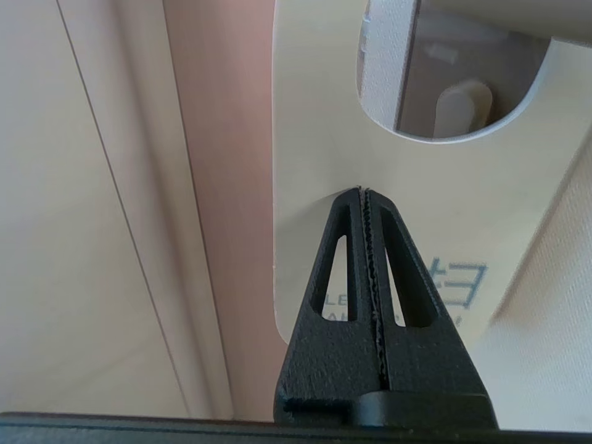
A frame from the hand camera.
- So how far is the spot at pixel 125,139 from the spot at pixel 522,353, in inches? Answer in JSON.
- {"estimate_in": 17}
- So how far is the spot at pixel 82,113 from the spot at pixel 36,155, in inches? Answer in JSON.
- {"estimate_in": 2}
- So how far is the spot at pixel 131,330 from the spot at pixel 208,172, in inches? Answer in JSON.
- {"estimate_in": 10}
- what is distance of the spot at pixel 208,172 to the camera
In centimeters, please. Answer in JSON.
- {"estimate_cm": 54}
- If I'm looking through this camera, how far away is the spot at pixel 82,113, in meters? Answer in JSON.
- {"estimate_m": 0.40}
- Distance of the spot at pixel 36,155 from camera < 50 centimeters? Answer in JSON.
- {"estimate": true}
